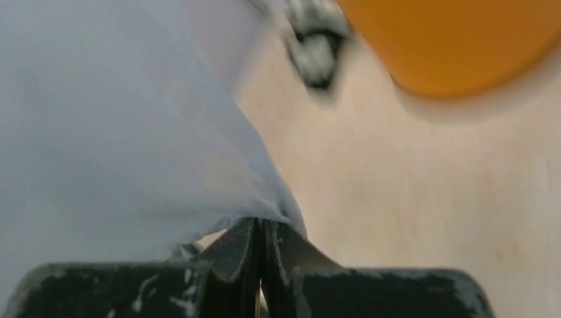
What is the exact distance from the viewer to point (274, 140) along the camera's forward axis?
0.737 m

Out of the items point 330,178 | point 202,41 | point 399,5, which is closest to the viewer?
point 399,5

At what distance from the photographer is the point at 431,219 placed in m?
0.419

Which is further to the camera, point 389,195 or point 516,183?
point 389,195

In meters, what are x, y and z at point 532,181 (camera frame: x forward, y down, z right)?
(0.363, 0.026, 0.293)

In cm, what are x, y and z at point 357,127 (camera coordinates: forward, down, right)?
(58.1, -5.8, 14.3)

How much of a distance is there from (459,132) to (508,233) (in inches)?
6.05

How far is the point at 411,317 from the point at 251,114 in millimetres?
853

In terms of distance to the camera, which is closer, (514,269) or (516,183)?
(514,269)

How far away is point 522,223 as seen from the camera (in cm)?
35.2

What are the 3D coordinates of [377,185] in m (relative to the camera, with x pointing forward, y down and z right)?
(0.497, 0.043, 0.154)

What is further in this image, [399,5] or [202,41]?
[202,41]

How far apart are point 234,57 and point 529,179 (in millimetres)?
804

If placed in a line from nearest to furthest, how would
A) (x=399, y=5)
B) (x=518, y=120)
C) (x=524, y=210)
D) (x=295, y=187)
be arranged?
1. (x=399, y=5)
2. (x=524, y=210)
3. (x=518, y=120)
4. (x=295, y=187)

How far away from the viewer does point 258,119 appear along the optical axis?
2.719ft

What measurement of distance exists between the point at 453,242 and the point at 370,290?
0.422 m

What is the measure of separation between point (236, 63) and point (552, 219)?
840mm

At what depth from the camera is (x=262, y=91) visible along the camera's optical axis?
2.903ft

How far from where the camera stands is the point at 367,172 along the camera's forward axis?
52.2cm

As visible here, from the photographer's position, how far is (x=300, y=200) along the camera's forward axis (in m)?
0.597

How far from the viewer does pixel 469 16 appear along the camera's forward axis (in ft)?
1.055

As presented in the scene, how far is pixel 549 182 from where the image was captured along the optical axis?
352 millimetres

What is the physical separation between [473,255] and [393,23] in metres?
0.284
